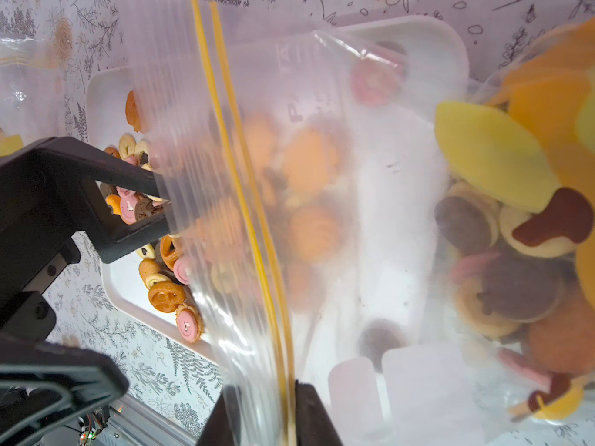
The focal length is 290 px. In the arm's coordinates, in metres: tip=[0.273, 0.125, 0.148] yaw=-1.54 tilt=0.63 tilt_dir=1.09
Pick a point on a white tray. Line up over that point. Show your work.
White tray: pixel (428, 39)
Where the gripper would land: (368, 287)
Gap right in the image ≈ 0.025 m
Gap up in the image ≈ 0.140 m
Image right, in the arm's axes = (cos(yaw), sin(yaw)) = (cos(-1.54), sin(-1.54)) = (0.031, -1.000)
Image up, in the arm's axes = (-sin(yaw), cos(yaw)) = (1.000, 0.031)
Move = gap right × image right + gap up × image up = 0.025 × (0.031, -1.000) + 0.140 × (1.000, 0.031) = (0.141, -0.021) m
Goal = tip + move = (0.273, 0.125) + (0.141, -0.021) = (0.414, 0.104) m
Length of the move = √(0.141² + (-0.021)²) = 0.143 m
Lined up already (within 0.02 m)? 0.143 ≥ 0.02, so no
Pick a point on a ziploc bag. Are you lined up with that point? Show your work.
Ziploc bag: pixel (297, 162)
Where the gripper would land: (368, 287)
Gap right in the image ≈ -0.054 m
Gap up in the image ≈ 0.081 m
Image right, in the arm's axes = (cos(yaw), sin(yaw)) = (cos(-1.54), sin(-1.54)) = (0.031, -1.000)
Image up, in the arm's axes = (-sin(yaw), cos(yaw)) = (1.000, 0.031)
Move = gap right × image right + gap up × image up = -0.054 × (0.031, -1.000) + 0.081 × (1.000, 0.031) = (0.079, 0.057) m
Goal = tip + move = (0.273, 0.125) + (0.079, 0.057) = (0.352, 0.182) m
Length of the move = √(0.079² + 0.057²) = 0.097 m
Lined up (within 0.02 m)? 0.097 ≥ 0.02, so no
